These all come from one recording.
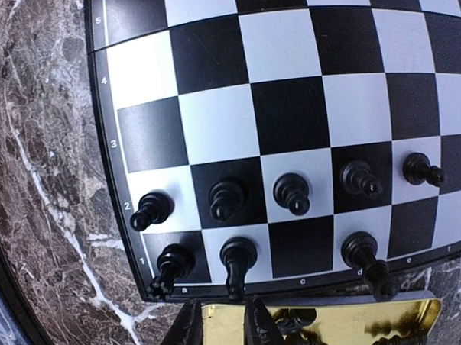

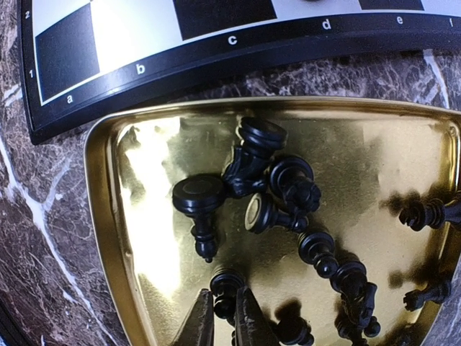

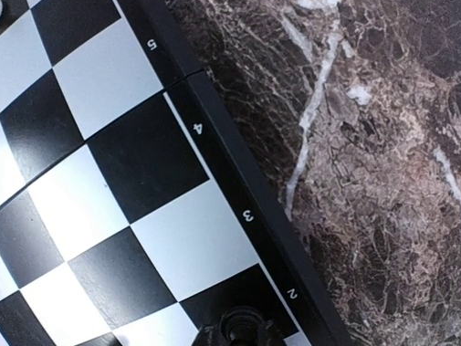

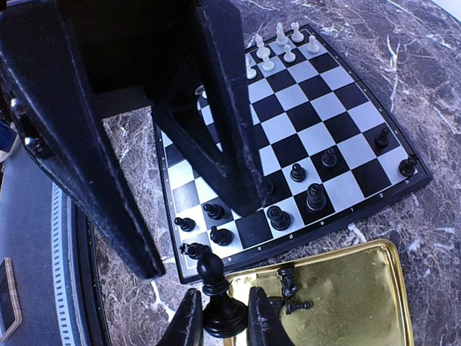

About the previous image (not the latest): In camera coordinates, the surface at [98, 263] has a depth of 10 cm.
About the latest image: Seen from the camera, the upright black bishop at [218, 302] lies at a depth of 8 cm.
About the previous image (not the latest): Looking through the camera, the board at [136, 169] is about 10 cm away.
